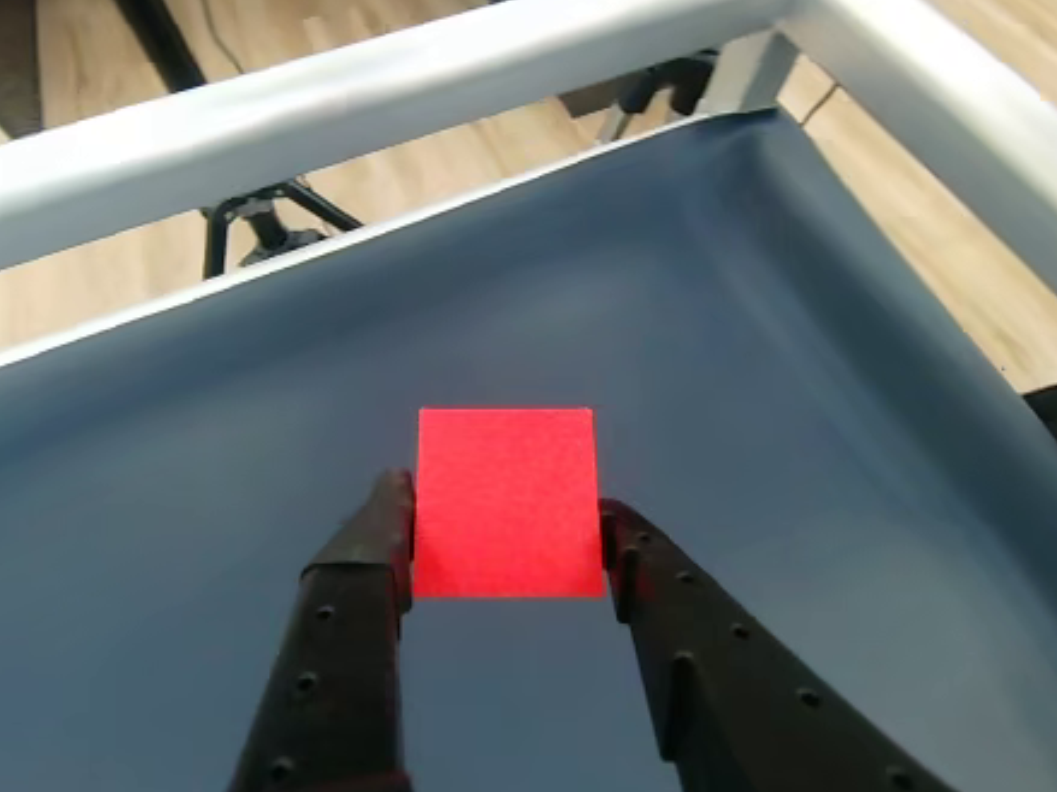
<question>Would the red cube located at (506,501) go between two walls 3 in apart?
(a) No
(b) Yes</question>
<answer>b</answer>
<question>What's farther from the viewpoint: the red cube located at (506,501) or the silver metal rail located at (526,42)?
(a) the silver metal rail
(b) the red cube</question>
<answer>a</answer>
